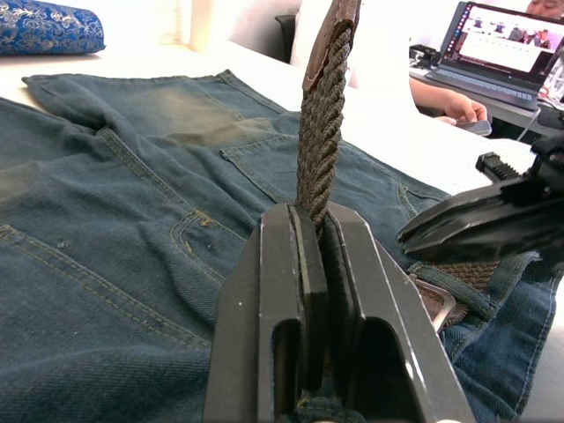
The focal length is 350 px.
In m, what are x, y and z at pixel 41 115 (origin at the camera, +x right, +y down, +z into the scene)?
(-0.220, -0.086, 0.314)

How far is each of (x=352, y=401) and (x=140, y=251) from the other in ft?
0.58

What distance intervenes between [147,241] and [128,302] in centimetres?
4.7

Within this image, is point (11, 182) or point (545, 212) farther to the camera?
point (11, 182)

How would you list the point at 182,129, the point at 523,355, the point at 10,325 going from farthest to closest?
the point at 182,129 → the point at 523,355 → the point at 10,325

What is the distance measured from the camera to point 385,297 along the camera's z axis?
61 millimetres

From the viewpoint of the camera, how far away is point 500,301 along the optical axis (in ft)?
0.72

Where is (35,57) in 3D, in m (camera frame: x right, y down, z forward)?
(-0.333, -0.205, 0.462)

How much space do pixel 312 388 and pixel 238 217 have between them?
0.641ft

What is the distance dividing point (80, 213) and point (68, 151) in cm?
8.9

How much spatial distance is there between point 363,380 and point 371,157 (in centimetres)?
37.8

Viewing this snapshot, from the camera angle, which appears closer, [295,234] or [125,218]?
[295,234]

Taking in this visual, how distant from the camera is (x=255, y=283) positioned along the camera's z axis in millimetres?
63

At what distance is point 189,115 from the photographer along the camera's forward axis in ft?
1.34

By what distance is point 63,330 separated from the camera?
159 millimetres

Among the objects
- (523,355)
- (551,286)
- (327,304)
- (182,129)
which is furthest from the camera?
(182,129)

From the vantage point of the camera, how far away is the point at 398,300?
61mm

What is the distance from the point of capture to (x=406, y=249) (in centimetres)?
19.7

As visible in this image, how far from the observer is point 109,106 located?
33.8cm

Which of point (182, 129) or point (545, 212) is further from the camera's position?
point (182, 129)

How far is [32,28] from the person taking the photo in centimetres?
43.3

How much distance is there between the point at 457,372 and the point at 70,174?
28.8cm

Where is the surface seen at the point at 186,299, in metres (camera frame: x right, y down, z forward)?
(-0.051, 0.049, 0.186)
